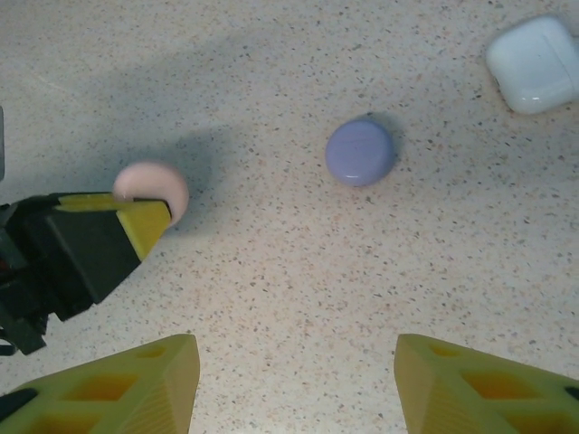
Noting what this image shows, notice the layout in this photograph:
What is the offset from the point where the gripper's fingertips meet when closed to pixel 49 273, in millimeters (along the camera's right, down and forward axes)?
(-132, -6, 97)

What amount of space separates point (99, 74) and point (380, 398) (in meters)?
0.440

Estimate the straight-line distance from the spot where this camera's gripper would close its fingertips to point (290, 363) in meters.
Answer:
0.176

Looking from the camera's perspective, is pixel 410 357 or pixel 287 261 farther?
pixel 287 261

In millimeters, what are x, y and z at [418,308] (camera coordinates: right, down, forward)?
(83, 58, 230)

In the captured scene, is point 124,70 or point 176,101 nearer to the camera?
point 176,101

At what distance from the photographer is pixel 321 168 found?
0.277m

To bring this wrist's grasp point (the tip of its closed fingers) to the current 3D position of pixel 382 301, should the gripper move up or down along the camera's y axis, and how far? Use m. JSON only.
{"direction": "down", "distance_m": 0.020}

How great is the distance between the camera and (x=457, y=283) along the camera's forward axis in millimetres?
225

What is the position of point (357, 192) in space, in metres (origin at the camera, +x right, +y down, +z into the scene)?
(0.049, -0.021, 0.262)

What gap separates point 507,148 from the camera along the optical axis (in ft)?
0.751

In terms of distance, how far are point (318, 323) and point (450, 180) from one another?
135 mm

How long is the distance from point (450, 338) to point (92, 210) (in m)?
0.228

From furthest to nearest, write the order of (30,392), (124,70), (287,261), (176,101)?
(124,70) > (176,101) > (287,261) > (30,392)

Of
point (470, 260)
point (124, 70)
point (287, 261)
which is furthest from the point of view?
point (124, 70)

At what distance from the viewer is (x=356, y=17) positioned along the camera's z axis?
292mm

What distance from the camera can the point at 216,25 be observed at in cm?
35.2

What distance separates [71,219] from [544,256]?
0.272 meters

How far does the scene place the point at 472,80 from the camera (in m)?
0.246

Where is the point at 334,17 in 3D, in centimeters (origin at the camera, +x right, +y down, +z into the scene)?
(3.7, -17.4, 30.0)

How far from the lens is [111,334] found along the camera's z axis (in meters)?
0.325

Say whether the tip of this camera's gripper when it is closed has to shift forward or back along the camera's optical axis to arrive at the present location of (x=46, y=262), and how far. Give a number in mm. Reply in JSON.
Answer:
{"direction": "forward", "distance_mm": 95}

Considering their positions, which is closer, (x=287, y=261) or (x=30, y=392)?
(x=30, y=392)

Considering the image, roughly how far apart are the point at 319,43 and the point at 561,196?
214mm

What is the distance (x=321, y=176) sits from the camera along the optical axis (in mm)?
275

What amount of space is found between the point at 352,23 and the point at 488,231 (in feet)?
0.649

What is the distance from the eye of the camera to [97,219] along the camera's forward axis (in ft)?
0.653
